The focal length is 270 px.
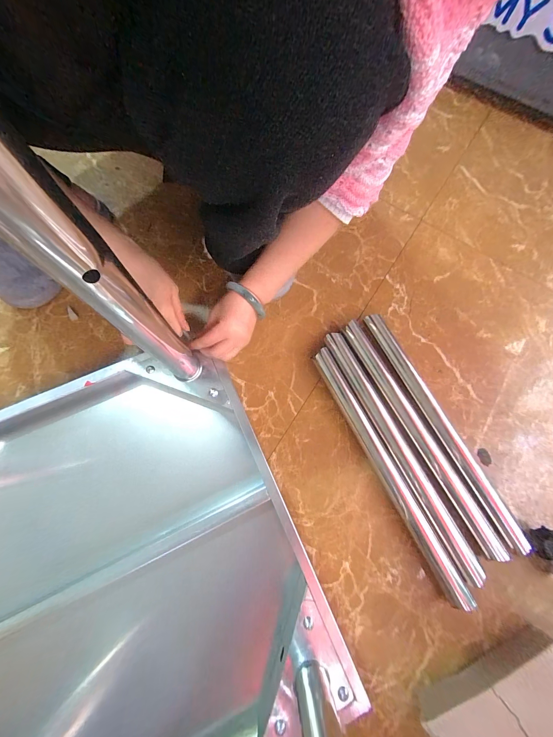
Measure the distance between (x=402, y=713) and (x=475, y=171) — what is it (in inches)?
34.29

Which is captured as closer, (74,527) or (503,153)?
(74,527)

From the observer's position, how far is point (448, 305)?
45.9cm

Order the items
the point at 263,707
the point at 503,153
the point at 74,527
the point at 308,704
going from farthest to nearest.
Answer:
the point at 503,153, the point at 74,527, the point at 263,707, the point at 308,704

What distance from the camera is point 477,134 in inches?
22.30

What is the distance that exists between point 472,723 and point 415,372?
0.398 m

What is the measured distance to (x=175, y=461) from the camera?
41.8 centimetres

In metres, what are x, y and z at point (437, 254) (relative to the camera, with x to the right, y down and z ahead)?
(0.285, -0.201, 0.484)

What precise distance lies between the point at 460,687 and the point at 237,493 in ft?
1.184

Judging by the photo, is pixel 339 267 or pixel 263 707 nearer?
pixel 263 707

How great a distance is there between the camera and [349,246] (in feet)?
1.614

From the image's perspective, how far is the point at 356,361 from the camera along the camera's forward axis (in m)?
0.413

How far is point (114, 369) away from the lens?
0.389m

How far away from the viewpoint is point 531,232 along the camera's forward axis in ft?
1.669

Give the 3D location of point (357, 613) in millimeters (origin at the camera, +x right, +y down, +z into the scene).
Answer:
(105, 319, 357)

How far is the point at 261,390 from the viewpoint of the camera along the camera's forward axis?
0.426 meters

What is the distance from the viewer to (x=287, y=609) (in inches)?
13.68

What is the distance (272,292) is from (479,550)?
0.438 m

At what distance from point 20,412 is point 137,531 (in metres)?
0.229

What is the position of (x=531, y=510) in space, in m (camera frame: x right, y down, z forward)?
(0.366, 0.204, 0.393)

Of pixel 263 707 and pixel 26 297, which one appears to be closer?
pixel 263 707

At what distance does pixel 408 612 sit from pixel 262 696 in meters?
0.206

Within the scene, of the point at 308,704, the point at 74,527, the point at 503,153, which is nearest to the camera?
the point at 308,704
